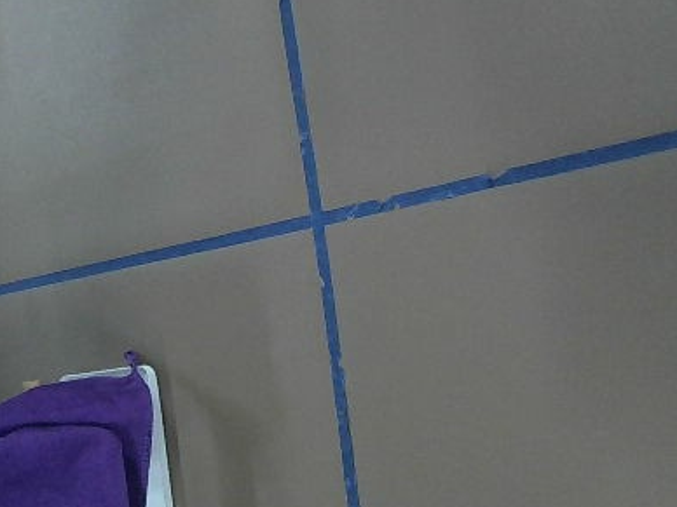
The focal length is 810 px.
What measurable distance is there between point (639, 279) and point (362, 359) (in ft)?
0.62

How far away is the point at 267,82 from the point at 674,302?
0.32 m

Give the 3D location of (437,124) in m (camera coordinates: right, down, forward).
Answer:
(0.064, -0.084, 0.533)

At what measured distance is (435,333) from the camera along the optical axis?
530 millimetres

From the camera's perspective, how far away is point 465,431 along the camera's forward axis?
0.52 meters

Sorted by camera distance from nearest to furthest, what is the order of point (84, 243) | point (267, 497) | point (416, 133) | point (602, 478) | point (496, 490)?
point (602, 478), point (496, 490), point (416, 133), point (267, 497), point (84, 243)

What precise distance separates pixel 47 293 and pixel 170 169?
0.18 metres

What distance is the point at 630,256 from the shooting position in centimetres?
47.2

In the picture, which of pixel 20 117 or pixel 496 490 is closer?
pixel 496 490

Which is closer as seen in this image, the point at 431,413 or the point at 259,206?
the point at 431,413

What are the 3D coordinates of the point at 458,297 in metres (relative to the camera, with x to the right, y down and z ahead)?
(0.077, 0.028, 0.523)

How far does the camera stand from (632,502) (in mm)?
467

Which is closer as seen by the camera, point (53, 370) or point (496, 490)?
point (496, 490)

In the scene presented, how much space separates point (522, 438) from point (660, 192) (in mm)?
167

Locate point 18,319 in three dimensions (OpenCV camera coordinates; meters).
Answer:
(-0.297, 0.061, 0.735)

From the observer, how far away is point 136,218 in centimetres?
66.4

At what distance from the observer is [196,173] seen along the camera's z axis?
0.63m

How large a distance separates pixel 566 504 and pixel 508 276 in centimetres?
14.2

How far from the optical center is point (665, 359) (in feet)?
1.51

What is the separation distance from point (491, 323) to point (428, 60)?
6.96 inches

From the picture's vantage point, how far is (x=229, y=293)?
61.5cm

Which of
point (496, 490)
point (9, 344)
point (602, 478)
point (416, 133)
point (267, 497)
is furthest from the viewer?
point (9, 344)

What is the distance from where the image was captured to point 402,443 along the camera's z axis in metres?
0.54
